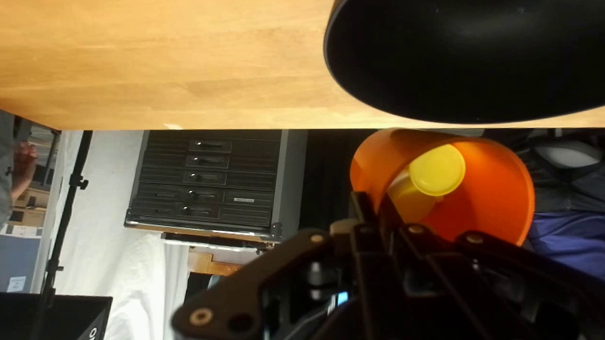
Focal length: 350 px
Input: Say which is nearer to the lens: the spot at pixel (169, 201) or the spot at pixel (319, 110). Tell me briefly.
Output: Going with the spot at pixel (319, 110).
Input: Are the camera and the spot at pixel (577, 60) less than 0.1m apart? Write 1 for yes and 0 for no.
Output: 0
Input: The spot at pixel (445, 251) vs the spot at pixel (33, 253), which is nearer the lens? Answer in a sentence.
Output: Pretty sure it's the spot at pixel (445, 251).
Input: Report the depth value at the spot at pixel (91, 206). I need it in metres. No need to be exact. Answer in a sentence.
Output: I'd estimate 1.7m.
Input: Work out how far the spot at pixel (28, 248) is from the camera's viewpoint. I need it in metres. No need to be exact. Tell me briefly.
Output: Around 2.0m.
